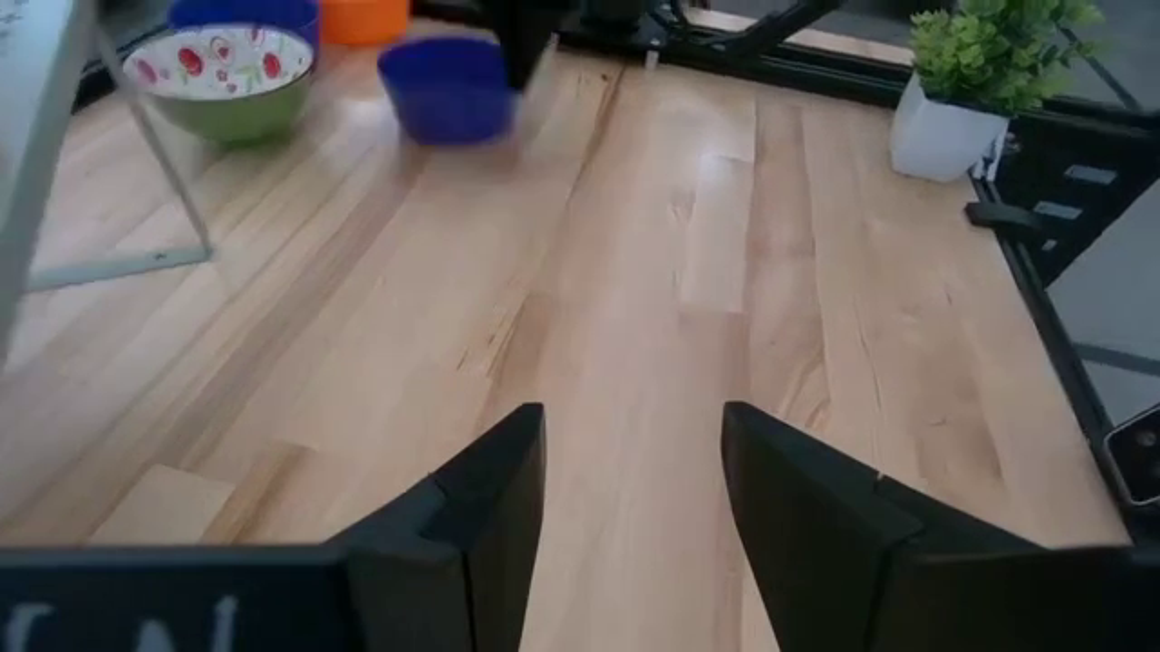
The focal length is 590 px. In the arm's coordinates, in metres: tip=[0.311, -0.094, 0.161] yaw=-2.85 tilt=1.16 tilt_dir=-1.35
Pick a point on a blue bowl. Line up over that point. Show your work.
Blue bowl: pixel (461, 91)
Spot straight below the gripper: below the picture
Gap right in the picture ≈ -0.093 m
Gap up in the picture ≈ 0.394 m
Picture right, in the arm's axes = (cos(yaw), sin(yaw)) = (cos(-2.85), sin(-2.85)) = (-0.958, -0.287)
Picture up, in the arm's axes = (-sin(yaw), cos(yaw)) = (0.287, -0.958)
Move = gap right × picture right + gap up × picture up = -0.093 × (-0.958, -0.287) + 0.394 × (0.287, -0.958) = (0.202, -0.351) m
Target = tip + move = (0.311, -0.094) + (0.202, -0.351) = (0.513, -0.445) m
Length of the move = √(0.202² + (-0.351)²) = 0.405 m
Lined up before the move (within 0.02 m)? 0.405 ≥ 0.02, so no
